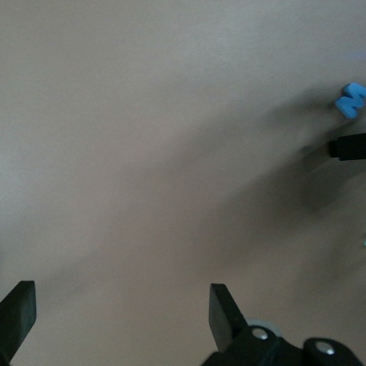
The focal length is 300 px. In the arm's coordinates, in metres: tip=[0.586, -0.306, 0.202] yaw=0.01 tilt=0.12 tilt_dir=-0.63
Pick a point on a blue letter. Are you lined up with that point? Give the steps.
Blue letter: at (354, 100)
Spot straight below the gripper: (117, 210)
Error right in the image ~ 0.299 m
Error up in the image ~ 0.132 m
Image right, in the arm's axes = (cos(yaw), sin(yaw)) = (cos(0.01), sin(0.01)) = (1.000, 0.010)
Image up, in the arm's axes = (-sin(yaw), cos(yaw)) = (-0.010, 1.000)
Move = error right * image right + error up * image up = 0.299 * (1.000, 0.010) + 0.132 * (-0.010, 1.000) = (0.298, 0.135) m
New position = tip + move = (0.586, -0.306) + (0.298, 0.135) = (0.884, -0.171) m
Length of the move = sqrt(0.298**2 + 0.135**2) = 0.327 m
Lined up (within 0.02 m)? 0.327 >= 0.02, so no
